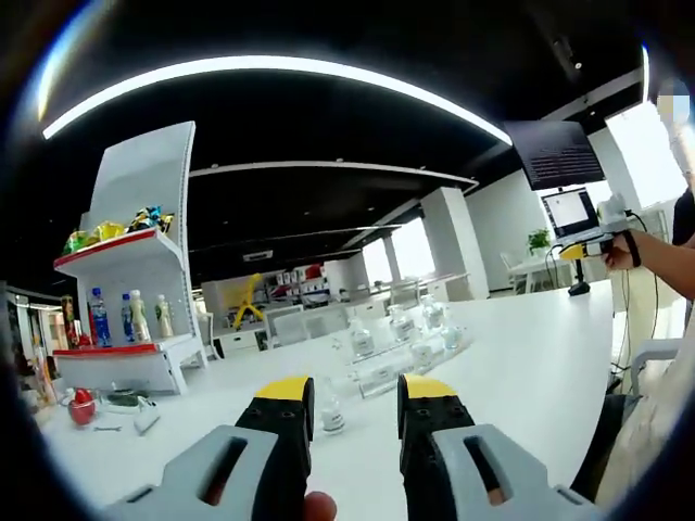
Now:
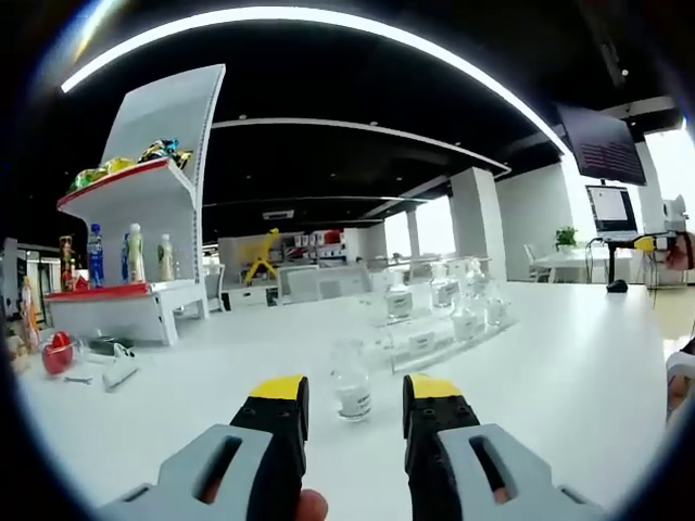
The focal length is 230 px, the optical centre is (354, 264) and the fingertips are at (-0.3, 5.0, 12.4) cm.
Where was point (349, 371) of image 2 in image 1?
[324, 400]
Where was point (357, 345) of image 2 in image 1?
[328, 380]
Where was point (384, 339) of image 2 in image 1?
[352, 374]
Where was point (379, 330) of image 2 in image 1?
[348, 367]
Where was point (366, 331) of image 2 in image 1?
[339, 368]
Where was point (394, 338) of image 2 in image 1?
[359, 373]
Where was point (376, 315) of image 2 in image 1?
[345, 355]
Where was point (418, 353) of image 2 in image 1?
[382, 381]
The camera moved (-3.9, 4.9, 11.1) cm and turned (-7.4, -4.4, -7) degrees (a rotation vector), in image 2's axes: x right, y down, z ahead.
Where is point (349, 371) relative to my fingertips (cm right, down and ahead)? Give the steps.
In image 1: (324, 400)
Lens distortion: too large to triangulate
Depth by eye ≈ 22.0 cm
Right of the camera ≈ -0.6 cm
Down from the camera ≈ 11.1 cm
Offset = (right, down, depth) − fingertips = (-0.6, 11.1, 22.0) − (-0.3, 5.0, 12.4) = (-0.3, 6.1, 9.6) cm
Would the fingertips close on that exact spot? no
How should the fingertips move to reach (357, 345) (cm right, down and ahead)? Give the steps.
In image 1: (328, 380)
Lens distortion: too large to triangulate
Depth by eye ≈ 22.7 cm
Right of the camera ≈ 0.3 cm
Down from the camera ≈ 8.3 cm
Offset = (right, down, depth) − fingertips = (0.3, 8.3, 22.7) − (-0.3, 5.0, 12.4) = (0.6, 3.3, 10.3) cm
Would the fingertips close on that exact spot? no
